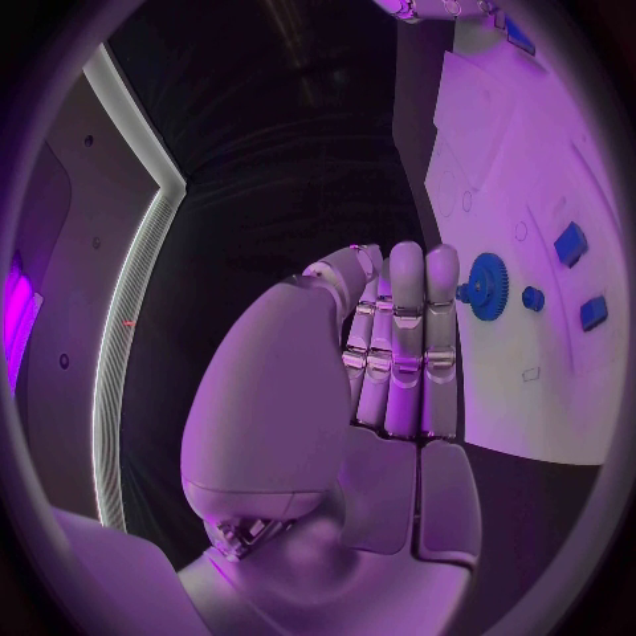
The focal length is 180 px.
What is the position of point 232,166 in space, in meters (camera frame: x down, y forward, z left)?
(-0.947, 1.108, 0.684)

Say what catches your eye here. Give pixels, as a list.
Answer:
- gear [488, 284]

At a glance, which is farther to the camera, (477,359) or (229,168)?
(229,168)

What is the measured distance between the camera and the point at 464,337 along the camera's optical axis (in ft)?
0.681

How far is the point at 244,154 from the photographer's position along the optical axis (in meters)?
1.093

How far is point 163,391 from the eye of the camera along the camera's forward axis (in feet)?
2.524

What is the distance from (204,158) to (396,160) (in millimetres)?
1638

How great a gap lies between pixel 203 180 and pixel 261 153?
0.662 metres

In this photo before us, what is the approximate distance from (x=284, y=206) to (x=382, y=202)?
0.499 m

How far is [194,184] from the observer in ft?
4.190

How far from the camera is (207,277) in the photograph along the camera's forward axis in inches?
36.21

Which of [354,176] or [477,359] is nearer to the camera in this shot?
[477,359]

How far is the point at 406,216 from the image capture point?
692 mm

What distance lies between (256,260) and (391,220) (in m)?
0.656

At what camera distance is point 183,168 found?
52.17 inches

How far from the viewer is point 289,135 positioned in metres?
0.963

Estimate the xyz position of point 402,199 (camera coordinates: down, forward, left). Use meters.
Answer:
(-0.440, 0.711, -0.377)

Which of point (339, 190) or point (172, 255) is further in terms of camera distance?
point (172, 255)
